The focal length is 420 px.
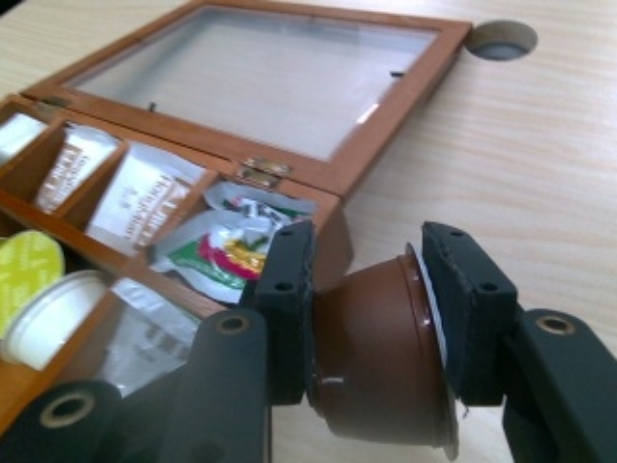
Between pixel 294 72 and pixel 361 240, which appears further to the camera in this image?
pixel 294 72

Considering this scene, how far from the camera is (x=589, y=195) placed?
209mm

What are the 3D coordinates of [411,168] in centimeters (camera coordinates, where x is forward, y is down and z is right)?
(24.5, -3.7, 6.1)

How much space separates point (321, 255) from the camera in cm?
18.3

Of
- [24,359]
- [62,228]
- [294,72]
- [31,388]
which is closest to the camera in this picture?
[31,388]

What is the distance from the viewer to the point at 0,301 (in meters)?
0.211

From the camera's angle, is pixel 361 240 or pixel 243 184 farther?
pixel 361 240

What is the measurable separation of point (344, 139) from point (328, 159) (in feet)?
0.063

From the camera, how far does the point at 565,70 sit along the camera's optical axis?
0.261 meters

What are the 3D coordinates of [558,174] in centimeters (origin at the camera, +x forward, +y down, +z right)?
(22.0, -3.1, 13.6)

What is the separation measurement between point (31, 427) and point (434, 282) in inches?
2.94

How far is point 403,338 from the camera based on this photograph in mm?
86

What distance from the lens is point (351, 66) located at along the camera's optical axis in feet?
0.985

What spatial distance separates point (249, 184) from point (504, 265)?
0.422 ft

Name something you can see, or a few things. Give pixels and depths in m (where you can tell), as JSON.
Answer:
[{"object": "wooden box", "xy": [348, 184], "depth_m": 0.186}, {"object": "brown coffee capsule", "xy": [376, 357], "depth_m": 0.087}, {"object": "glass-paned lid", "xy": [261, 81]}]

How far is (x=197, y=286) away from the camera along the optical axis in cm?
17.3

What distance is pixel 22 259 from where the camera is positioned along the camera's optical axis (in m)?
0.215

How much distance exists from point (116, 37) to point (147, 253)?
0.337 metres
